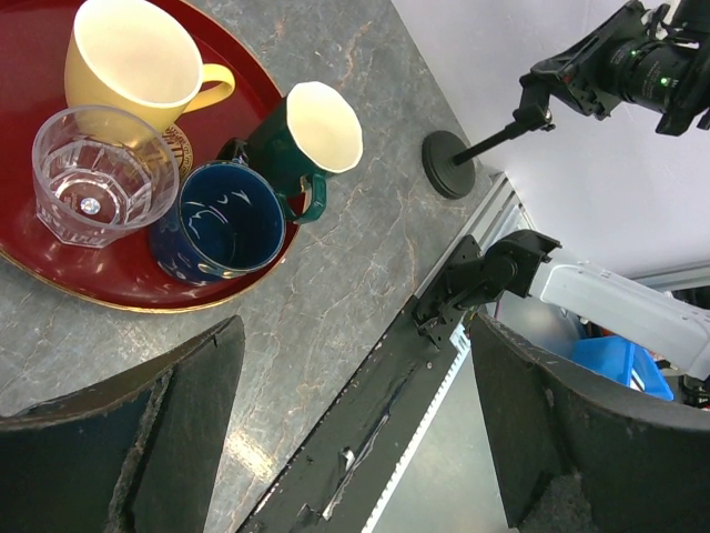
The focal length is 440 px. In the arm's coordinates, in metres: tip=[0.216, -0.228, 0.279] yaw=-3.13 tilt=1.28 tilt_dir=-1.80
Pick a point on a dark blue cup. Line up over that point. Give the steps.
Dark blue cup: pixel (223, 230)
Spot straight below the gripper: (148, 372)
Gap right in the picture ≈ 0.045 m
Gap up in the picture ≈ 0.131 m
Picture right, in the arm's axes = (cos(yaw), sin(yaw)) = (cos(-3.13), sin(-3.13)) = (-1.000, -0.012)
Picture up, in the arm's axes = (-sin(yaw), cos(yaw)) = (0.012, -1.000)
Move = gap right · picture right + gap up · picture up = 0.045 · (-1.000, -0.012) + 0.131 · (0.012, -1.000) = (-0.043, -0.132) m
Target = tip + move = (0.216, -0.228) + (-0.043, -0.132) = (0.173, -0.360) m
Distance to move = √((-0.043)² + (-0.132)²) = 0.139 m
Lined up before the move (within 0.02 m)? 0.139 ≥ 0.02, so no
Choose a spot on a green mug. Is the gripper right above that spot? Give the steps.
Green mug: pixel (306, 143)
Spot straight below the gripper: (148, 372)
Gap right in the picture ≈ 0.073 m
Gap up in the picture ≈ 0.187 m
Picture right, in the arm's axes = (cos(yaw), sin(yaw)) = (cos(-3.13), sin(-3.13)) = (-1.000, -0.012)
Picture up, in the arm's axes = (-sin(yaw), cos(yaw)) = (0.012, -1.000)
Move = gap right · picture right + gap up · picture up = 0.073 · (-1.000, -0.012) + 0.187 · (0.012, -1.000) = (-0.071, -0.188) m
Target = tip + move = (0.216, -0.228) + (-0.071, -0.188) = (0.145, -0.416) m
Distance to move = √((-0.071)² + (-0.188)²) = 0.201 m
Lined up (within 0.02 m)? 0.201 ≥ 0.02, so no
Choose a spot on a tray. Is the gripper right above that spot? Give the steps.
Tray: pixel (119, 277)
Spot straight below the gripper: (148, 372)
Gap right in the picture ≈ -0.034 m
Gap up in the picture ≈ 0.072 m
Picture right, in the arm's axes = (cos(yaw), sin(yaw)) = (cos(-3.13), sin(-3.13)) = (-1.000, -0.012)
Picture up, in the arm's axes = (-sin(yaw), cos(yaw)) = (0.012, -1.000)
Move = gap right · picture right + gap up · picture up = -0.034 · (-1.000, -0.012) + 0.072 · (0.012, -1.000) = (0.035, -0.072) m
Target = tip + move = (0.216, -0.228) + (0.035, -0.072) = (0.251, -0.300) m
Distance to move = √(0.035² + (-0.072)²) = 0.080 m
Lined up (within 0.02 m)? 0.080 ≥ 0.02, so no
